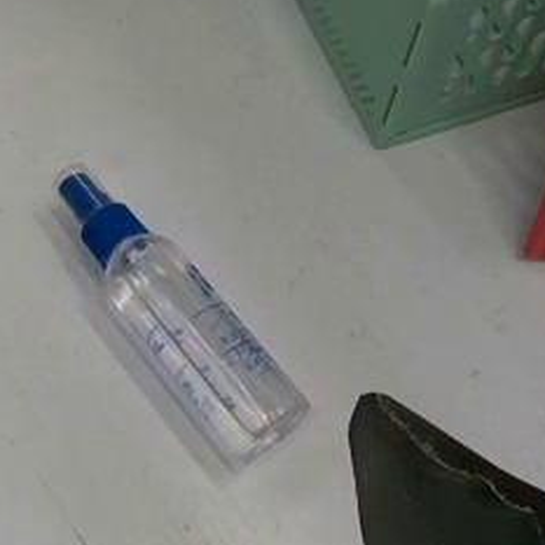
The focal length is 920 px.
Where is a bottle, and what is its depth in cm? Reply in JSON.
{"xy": [188, 333], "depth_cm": 33.8}
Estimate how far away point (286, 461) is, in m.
0.333
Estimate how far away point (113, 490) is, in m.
0.329
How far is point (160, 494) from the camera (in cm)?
32.8
